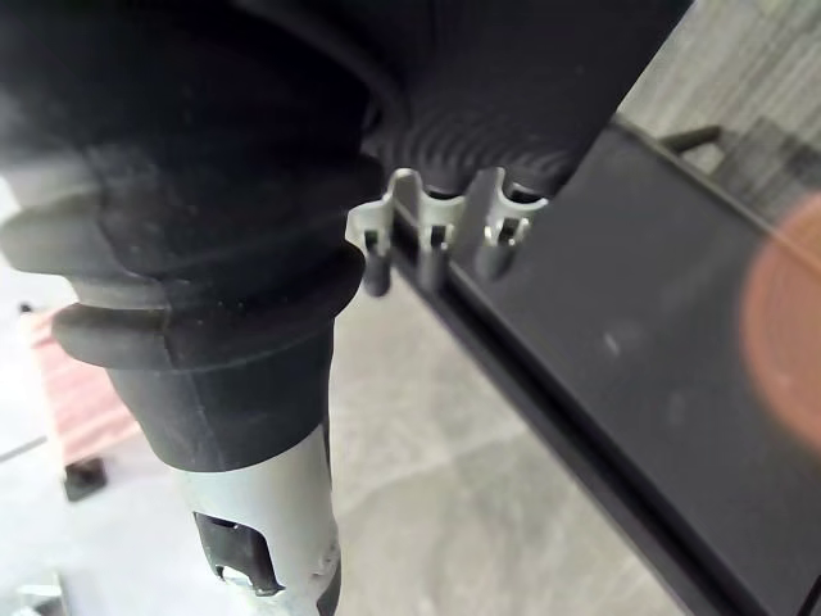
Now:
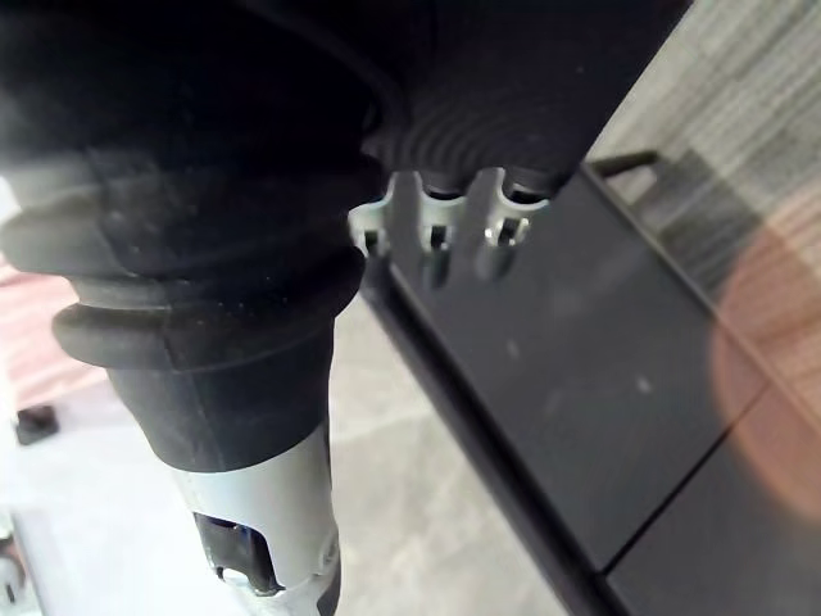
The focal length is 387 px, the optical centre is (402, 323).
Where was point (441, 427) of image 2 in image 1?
[540, 449]
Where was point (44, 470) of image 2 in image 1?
[91, 528]
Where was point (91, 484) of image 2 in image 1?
[139, 541]
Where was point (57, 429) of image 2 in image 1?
[105, 483]
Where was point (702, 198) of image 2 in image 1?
[785, 168]
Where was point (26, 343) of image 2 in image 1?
[73, 395]
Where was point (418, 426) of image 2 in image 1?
[511, 449]
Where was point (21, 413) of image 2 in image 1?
[68, 468]
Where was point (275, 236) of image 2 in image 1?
on the gripper
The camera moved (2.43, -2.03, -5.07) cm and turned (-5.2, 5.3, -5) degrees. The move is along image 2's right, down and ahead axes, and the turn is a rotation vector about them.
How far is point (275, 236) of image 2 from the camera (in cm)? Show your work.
Match in image 1: it moves with the camera, so can't triangulate
Depth: about 5.1 cm
